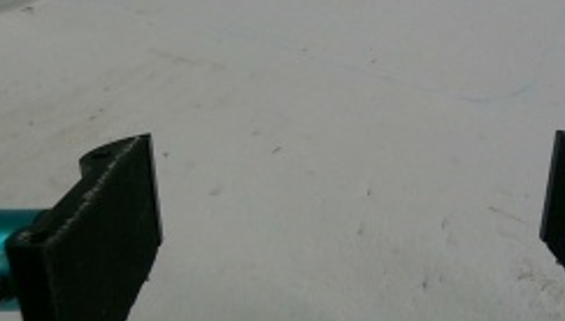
Quick one: depth of point (326,266) (metres)? Around 0.16 metres.
Estimate how far from the lens point (319,238) is. Report lengths in metres. Around 0.17 metres.
In this picture, how far from the camera is point (161,140) (metres)? Around 0.21 metres.
how far away is point (535,201) from the camera in this shot
Report lengths in metres. Around 0.18 metres.
